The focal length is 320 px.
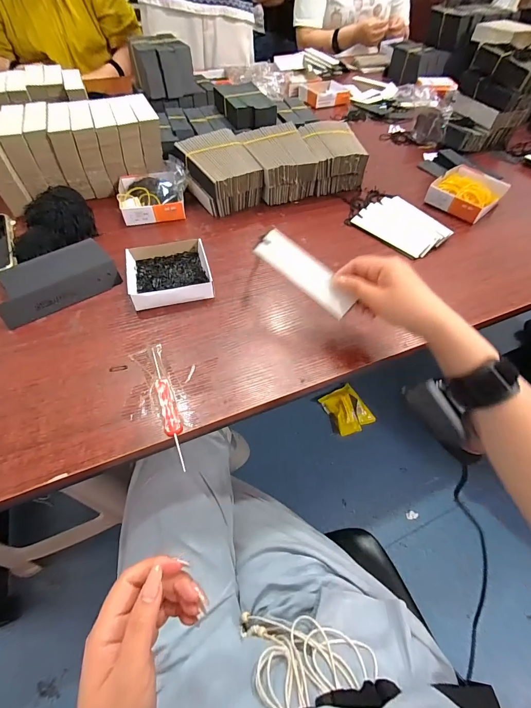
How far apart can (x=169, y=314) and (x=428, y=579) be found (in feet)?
3.304

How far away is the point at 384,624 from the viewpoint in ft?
1.139

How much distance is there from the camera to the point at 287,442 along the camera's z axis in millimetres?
1022

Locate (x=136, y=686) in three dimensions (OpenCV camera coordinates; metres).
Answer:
(-0.077, 0.197, 0.187)

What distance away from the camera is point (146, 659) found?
196 mm

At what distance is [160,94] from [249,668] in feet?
3.059

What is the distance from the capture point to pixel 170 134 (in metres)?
0.562

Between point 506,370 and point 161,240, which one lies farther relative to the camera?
point 161,240

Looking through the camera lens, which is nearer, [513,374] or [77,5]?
[513,374]

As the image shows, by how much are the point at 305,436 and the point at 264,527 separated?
24.78 inches

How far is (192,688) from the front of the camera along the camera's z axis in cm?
29.2

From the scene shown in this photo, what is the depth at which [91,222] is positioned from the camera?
493mm

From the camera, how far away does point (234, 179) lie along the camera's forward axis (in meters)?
0.497

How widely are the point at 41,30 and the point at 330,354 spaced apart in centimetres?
139.7

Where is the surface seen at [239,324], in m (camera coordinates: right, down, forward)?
(-0.033, -0.037, 0.395)

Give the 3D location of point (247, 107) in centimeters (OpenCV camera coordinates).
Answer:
(-3.2, -43.6, 55.7)

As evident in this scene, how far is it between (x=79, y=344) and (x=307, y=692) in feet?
1.363

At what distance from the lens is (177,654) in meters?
0.324

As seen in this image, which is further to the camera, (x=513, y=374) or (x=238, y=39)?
(x=238, y=39)

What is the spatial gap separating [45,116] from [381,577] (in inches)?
35.63

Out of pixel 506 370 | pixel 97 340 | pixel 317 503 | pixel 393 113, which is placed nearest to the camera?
pixel 506 370

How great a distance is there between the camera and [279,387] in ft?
1.128

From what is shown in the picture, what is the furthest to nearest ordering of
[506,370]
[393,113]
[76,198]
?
1. [393,113]
2. [76,198]
3. [506,370]
